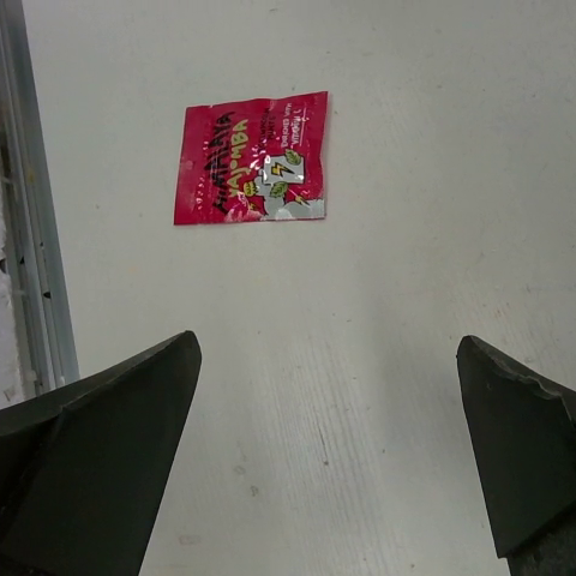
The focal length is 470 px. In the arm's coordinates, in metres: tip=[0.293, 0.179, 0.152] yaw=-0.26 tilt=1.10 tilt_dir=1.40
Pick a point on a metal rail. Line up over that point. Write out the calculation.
Metal rail: at (11, 180)
Spot straight below the gripper: (376, 369)
Error right in the image ≈ -0.288 m
Error up in the image ≈ 0.145 m
Image right, in the arm's axes = (cos(yaw), sin(yaw)) = (cos(-0.26), sin(-0.26)) = (0.966, -0.257)
Image up, in the arm's axes = (-sin(yaw), cos(yaw)) = (0.257, 0.966)
Move = error right × image right + error up × image up = -0.288 × (0.966, -0.257) + 0.145 × (0.257, 0.966) = (-0.241, 0.214) m
Target = tip + move = (0.293, 0.179) + (-0.241, 0.214) = (0.052, 0.393) m
Length of the move = √((-0.241)² + 0.214²) = 0.322 m
Lined up already (within 0.02 m)? 0.322 ≥ 0.02, so no
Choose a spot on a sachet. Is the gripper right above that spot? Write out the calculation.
Sachet: at (252, 159)
Spot straight below the gripper: (376, 369)
Error right in the image ≈ -0.082 m
Error up in the image ≈ 0.138 m
Image right, in the arm's axes = (cos(yaw), sin(yaw)) = (cos(-0.26), sin(-0.26)) = (0.966, -0.257)
Image up, in the arm's axes = (-sin(yaw), cos(yaw)) = (0.257, 0.966)
Move = error right × image right + error up × image up = -0.082 × (0.966, -0.257) + 0.138 × (0.257, 0.966) = (-0.044, 0.154) m
Target = tip + move = (0.293, 0.179) + (-0.044, 0.154) = (0.249, 0.333) m
Length of the move = √((-0.044)² + 0.154²) = 0.160 m
Lined up (within 0.02 m)? 0.160 ≥ 0.02, so no
